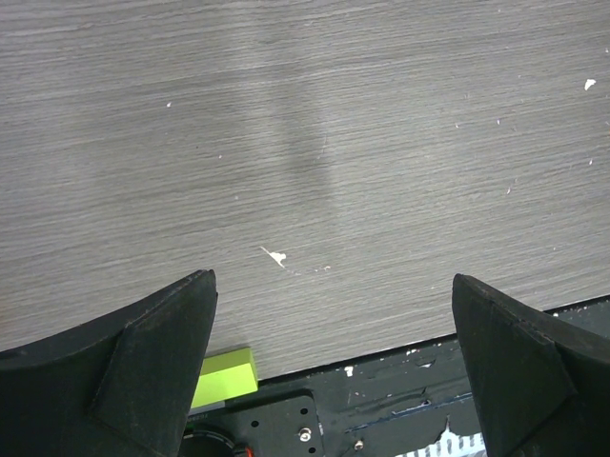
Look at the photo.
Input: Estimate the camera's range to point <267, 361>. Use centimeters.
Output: From the lens, point <267, 361> is about 33.1 centimeters away.
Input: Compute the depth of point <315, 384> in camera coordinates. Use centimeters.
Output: From where the picture was taken, point <315, 384> is about 34.1 centimeters away.
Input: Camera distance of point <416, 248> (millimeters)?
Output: Point <416, 248> sits 323 millimeters from the camera.
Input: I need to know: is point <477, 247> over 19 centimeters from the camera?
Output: Yes.
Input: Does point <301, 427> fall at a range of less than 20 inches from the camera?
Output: Yes.
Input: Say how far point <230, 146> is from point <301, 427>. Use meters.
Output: The straight-line distance between point <230, 146> and point <301, 427> is 0.234 meters.
